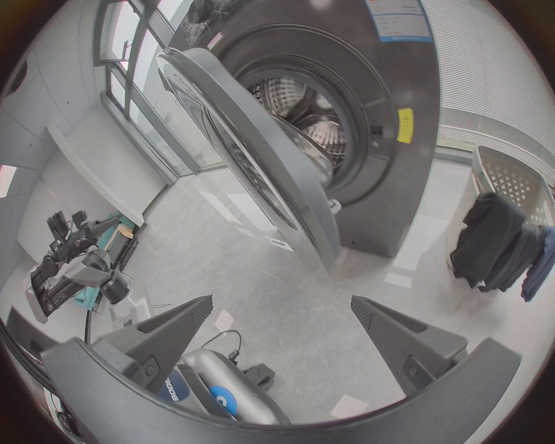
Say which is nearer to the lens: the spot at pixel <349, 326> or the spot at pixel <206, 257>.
The spot at pixel <349, 326>
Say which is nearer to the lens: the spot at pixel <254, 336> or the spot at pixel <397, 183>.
The spot at pixel <397, 183>
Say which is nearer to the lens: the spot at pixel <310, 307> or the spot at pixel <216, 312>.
The spot at pixel <310, 307>
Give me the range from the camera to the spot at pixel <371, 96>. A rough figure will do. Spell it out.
Fifteen centimetres
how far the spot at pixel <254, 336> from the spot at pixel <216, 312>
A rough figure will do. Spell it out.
Twenty-five centimetres
